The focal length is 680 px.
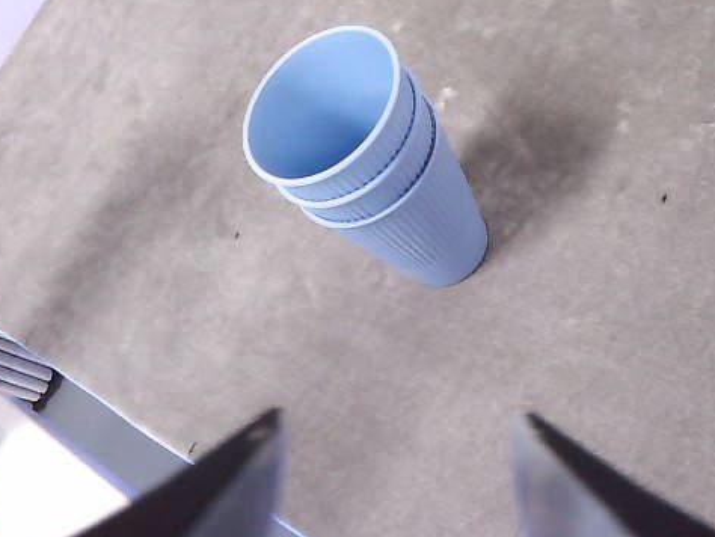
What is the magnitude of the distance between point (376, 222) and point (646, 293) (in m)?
0.150

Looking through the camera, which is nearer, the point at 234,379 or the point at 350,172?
the point at 350,172

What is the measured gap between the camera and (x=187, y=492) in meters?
0.095

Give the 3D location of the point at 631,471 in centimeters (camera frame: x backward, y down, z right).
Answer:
(-31.6, 9.7, 13.1)

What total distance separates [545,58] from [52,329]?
1.455 feet

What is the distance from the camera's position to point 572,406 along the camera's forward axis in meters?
0.343

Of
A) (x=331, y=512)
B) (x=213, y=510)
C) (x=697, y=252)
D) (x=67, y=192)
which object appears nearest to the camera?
(x=213, y=510)

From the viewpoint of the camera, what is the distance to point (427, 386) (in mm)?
390

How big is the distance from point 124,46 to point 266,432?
27.16 inches

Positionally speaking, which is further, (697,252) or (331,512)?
(331,512)

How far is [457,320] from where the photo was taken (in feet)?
1.304

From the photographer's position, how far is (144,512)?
8.9 cm

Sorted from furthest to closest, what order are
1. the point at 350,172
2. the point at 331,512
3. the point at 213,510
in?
the point at 331,512 → the point at 350,172 → the point at 213,510

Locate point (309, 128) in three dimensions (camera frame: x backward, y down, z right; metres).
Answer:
(-0.347, -0.070, -0.024)

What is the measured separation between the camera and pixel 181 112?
0.623 m

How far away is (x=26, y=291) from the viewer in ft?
2.046

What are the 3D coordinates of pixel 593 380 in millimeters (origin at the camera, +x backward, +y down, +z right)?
(-343, 58, 122)

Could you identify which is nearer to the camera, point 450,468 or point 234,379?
point 450,468

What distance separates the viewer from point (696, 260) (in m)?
0.342

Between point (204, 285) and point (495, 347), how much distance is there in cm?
23.9

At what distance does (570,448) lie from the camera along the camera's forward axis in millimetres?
108

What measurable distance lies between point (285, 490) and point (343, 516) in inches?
1.72

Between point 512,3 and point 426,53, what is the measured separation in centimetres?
6.9
